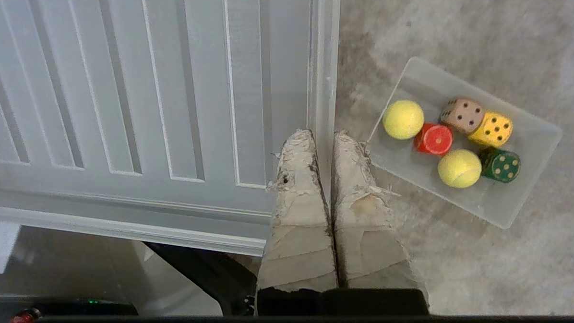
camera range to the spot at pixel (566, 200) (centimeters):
53.9
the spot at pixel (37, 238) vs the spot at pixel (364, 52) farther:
spot at pixel (364, 52)
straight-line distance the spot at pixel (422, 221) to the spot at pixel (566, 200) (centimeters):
26.0
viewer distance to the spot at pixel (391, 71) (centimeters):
54.5
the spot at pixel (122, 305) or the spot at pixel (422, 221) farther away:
spot at pixel (422, 221)
